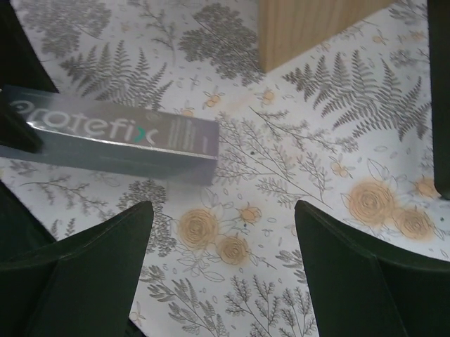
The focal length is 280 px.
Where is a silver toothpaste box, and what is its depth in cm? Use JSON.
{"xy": [85, 133], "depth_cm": 19.5}
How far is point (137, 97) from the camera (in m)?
0.33
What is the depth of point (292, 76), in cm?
31.1
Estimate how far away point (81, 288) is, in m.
0.08
